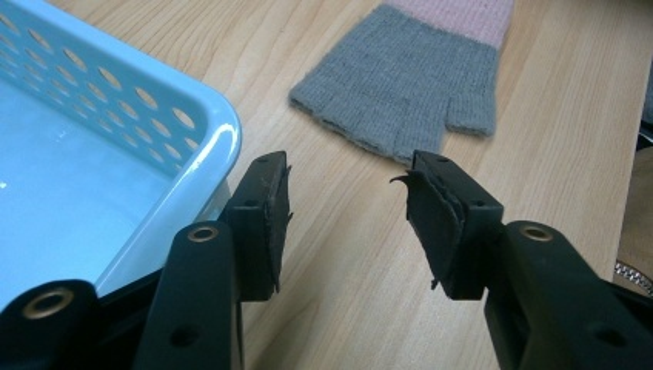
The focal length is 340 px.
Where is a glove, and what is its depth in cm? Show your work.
Position in the image: (402, 82)
Endpoints: (302, 81), (495, 81)
Size in the image = 495 − 302 = 193 px
Real size ≈ 12.6 cm
Depth = focal length × real size / size in the image = 340 × 12.6 / 193 = 22.2 cm
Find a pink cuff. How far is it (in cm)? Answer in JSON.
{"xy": [475, 19], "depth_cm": 24.1}
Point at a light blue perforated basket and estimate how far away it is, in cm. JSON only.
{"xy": [120, 133], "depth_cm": 15.0}
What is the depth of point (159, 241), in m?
0.074
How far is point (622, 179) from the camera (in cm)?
19.8
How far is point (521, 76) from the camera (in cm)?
22.5
